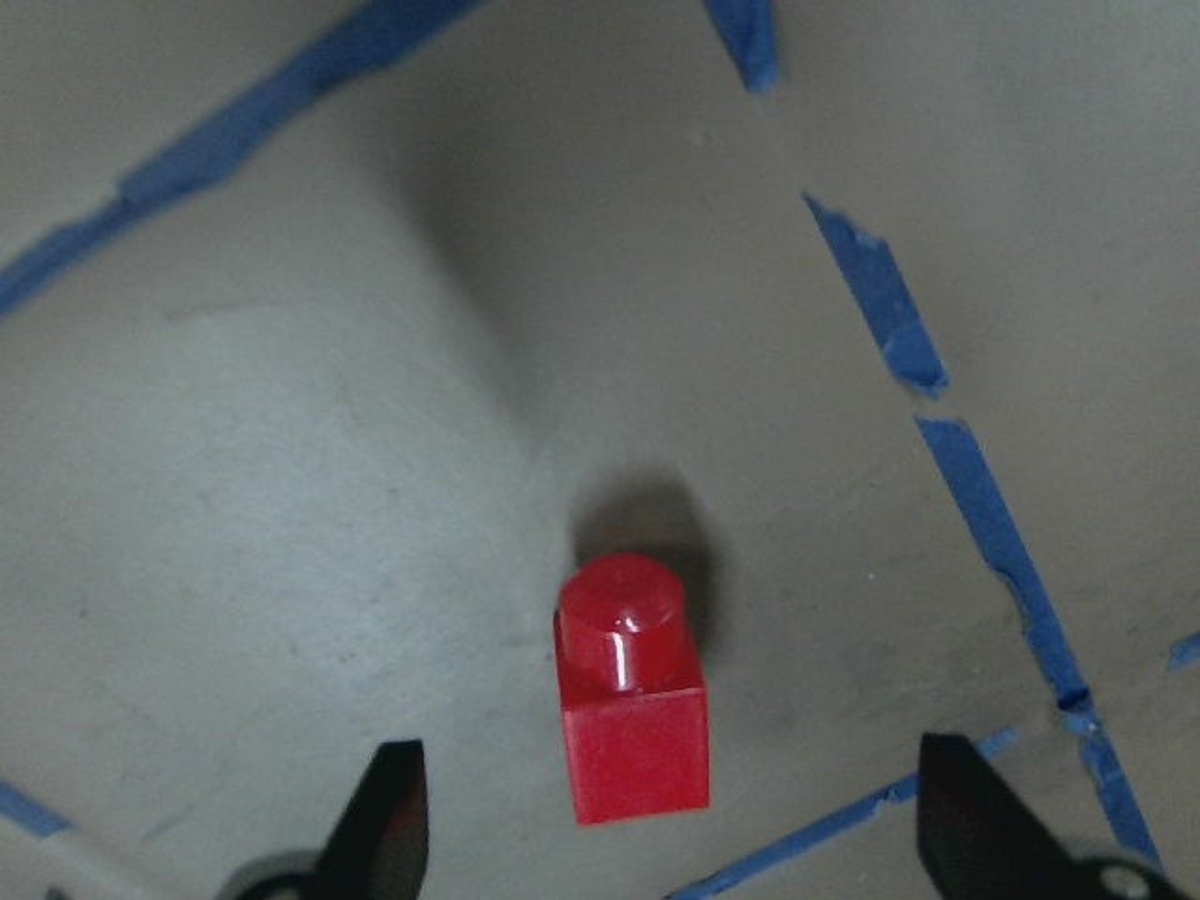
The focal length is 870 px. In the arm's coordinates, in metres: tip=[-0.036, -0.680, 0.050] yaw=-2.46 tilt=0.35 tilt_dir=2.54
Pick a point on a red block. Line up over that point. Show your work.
Red block: pixel (632, 719)
Where the gripper would land: (648, 679)
Offset right in the picture ≈ -0.004 m
Offset up in the picture ≈ -0.010 m
Picture right, in the arm's axes = (cos(yaw), sin(yaw)) = (cos(-2.46), sin(-2.46)) = (-0.777, -0.630)
Picture up, in the arm's axes = (-sin(yaw), cos(yaw)) = (0.630, -0.777)
Move = offset right × picture right + offset up × picture up = -0.004 × (-0.777, -0.630) + (-0.010) × (0.630, -0.777) = (-0.003, 0.010) m
Goal = tip + move = (-0.036, -0.680) + (-0.003, 0.010) = (-0.039, -0.670) m
Distance to move = √((-0.003)² + 0.010²) = 0.010 m
Lined up to begin with (within 0.02 m)? 0.010 < 0.02, so yes
